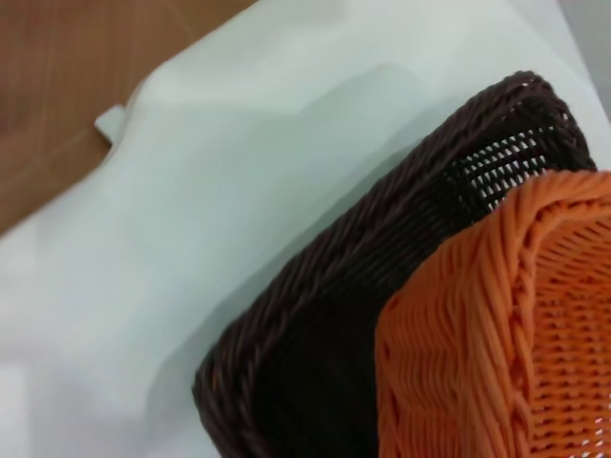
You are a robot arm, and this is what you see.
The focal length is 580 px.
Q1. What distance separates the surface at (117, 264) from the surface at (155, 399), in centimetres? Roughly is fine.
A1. It comes to 7cm.

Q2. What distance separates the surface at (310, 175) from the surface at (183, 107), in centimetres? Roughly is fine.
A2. It comes to 9cm.

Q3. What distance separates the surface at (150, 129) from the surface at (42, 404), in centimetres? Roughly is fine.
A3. It comes to 14cm.

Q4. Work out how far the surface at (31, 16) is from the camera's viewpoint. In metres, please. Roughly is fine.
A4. Maybe 0.27m.

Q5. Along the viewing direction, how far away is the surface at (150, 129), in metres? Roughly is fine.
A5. Depth: 0.30m.

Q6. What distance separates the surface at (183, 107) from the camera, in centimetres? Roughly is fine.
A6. The surface at (183, 107) sits about 31cm away.

